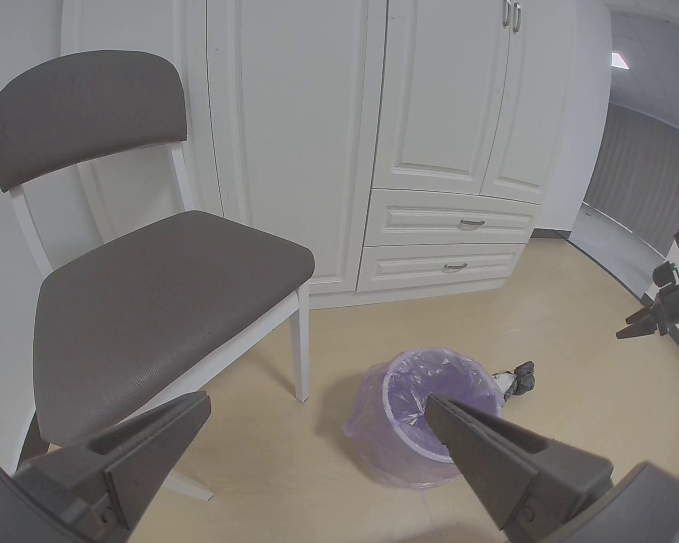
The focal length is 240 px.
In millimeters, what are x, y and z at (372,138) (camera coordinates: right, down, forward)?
(89, -337, 564)

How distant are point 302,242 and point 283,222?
85 mm

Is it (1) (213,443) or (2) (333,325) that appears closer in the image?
(1) (213,443)

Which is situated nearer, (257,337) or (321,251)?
(257,337)

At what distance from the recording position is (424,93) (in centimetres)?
51.8

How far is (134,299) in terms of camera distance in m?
0.226

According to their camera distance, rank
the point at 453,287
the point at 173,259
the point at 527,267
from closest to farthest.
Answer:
the point at 173,259 → the point at 453,287 → the point at 527,267

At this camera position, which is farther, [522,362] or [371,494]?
[522,362]

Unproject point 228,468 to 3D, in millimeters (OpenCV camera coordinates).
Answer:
(-243, 446, 402)

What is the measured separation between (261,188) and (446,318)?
79.8 centimetres

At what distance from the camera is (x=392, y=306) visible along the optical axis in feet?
3.022

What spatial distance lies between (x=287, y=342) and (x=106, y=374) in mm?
608

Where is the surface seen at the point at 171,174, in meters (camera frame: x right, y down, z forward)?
(-0.403, -0.242, 0.474)

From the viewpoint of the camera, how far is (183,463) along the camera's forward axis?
1.255ft

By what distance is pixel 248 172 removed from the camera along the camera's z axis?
0.538 metres

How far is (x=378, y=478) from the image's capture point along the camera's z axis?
1.395 ft

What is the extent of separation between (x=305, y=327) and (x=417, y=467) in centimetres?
30.5

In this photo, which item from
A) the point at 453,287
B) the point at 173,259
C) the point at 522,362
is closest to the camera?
the point at 173,259

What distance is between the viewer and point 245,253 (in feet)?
1.083

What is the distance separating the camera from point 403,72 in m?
0.479

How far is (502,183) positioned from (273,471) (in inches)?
42.76

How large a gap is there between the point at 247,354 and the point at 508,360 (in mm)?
894

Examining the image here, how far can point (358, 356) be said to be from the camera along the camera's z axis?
717mm
